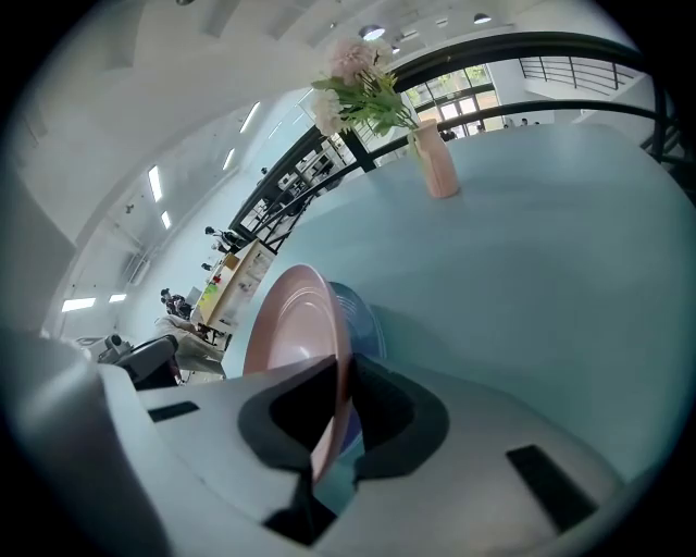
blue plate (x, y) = x=365, y=322
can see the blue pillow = no
